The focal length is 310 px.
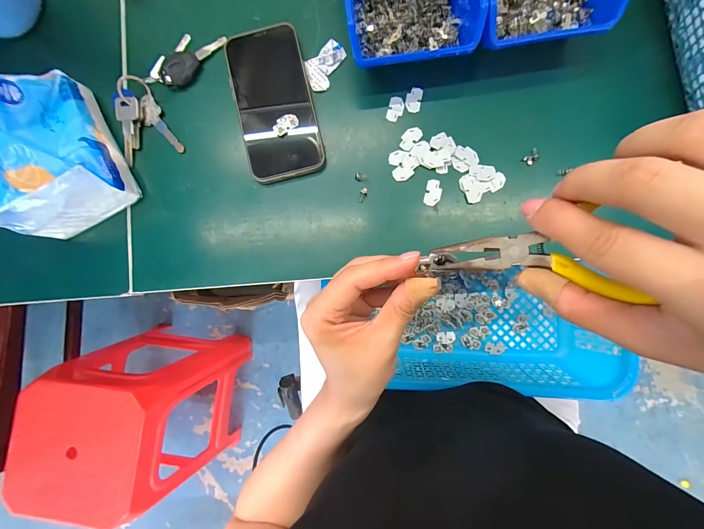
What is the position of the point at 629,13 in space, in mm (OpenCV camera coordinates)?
(291, -263, 325)

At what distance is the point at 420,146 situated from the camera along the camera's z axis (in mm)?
319

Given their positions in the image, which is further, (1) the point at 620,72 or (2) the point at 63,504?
(2) the point at 63,504

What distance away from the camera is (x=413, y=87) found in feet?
1.07

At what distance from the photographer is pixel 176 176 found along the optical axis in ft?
1.10

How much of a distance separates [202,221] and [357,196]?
166 mm

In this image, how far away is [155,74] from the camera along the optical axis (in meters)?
0.34

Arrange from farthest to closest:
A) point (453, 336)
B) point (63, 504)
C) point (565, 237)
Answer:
1. point (63, 504)
2. point (453, 336)
3. point (565, 237)

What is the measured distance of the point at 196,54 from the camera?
33.5 cm

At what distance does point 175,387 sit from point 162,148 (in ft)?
1.86

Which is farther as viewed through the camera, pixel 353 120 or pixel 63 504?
pixel 63 504

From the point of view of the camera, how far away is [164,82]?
1.105 ft

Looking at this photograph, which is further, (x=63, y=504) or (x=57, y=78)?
(x=63, y=504)

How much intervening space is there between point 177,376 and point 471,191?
726mm

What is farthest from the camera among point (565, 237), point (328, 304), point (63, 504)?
point (63, 504)

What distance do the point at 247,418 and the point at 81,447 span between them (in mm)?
488

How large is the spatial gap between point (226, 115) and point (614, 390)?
0.52 meters

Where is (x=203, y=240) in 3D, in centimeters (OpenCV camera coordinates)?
(-15.7, -2.5, 32.8)

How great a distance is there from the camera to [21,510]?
57.5 cm

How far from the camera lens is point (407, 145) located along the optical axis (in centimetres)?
32.1

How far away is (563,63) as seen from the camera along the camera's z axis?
328 mm

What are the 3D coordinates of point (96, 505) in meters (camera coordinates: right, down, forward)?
(-0.492, 0.463, 0.596)

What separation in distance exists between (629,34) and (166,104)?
498 millimetres
